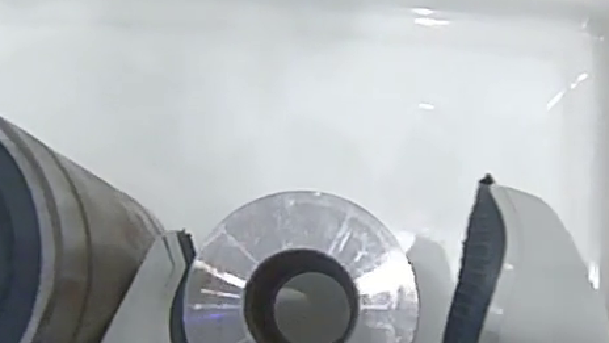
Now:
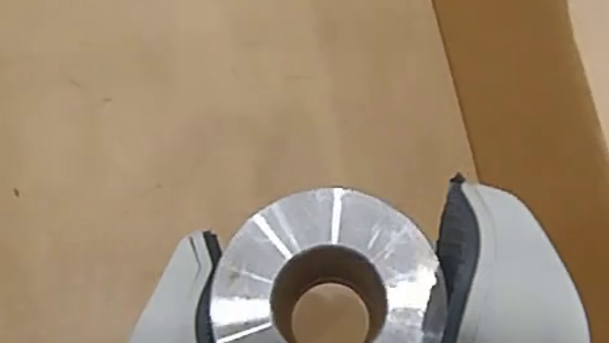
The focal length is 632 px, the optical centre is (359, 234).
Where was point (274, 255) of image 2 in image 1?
moved
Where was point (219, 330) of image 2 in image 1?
moved
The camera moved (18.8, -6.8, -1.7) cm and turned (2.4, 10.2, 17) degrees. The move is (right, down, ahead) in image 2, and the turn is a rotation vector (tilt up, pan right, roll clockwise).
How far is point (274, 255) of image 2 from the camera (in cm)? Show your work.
Same point in image 1: it moved, so can't triangulate
Estimated depth ~ 10.8 cm
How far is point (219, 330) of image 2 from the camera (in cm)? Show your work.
Same point in image 1: it moved, so can't triangulate
Estimated depth ~ 10.3 cm
